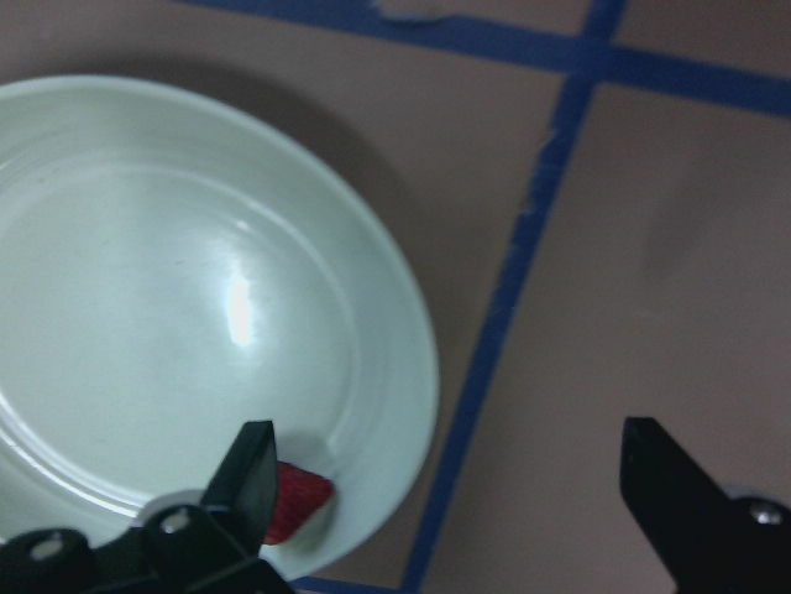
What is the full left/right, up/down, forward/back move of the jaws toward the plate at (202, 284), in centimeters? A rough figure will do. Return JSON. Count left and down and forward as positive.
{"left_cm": 8, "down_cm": -3, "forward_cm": 4}

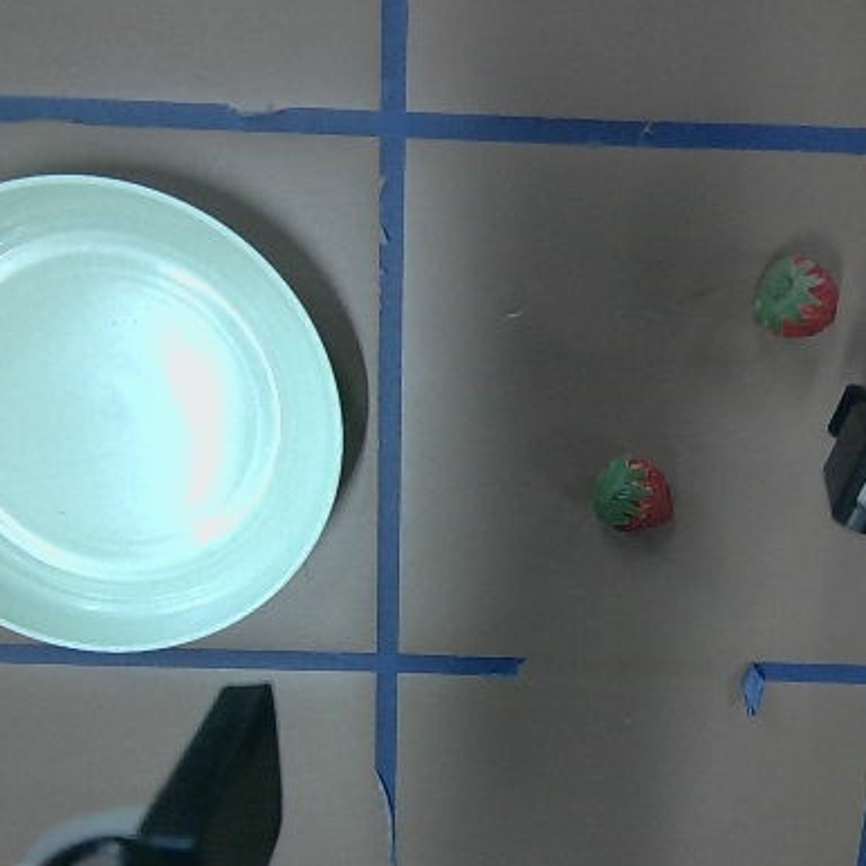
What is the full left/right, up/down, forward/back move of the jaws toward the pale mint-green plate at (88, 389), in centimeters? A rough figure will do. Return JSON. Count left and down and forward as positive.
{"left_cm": 19, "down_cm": -1, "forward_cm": 28}

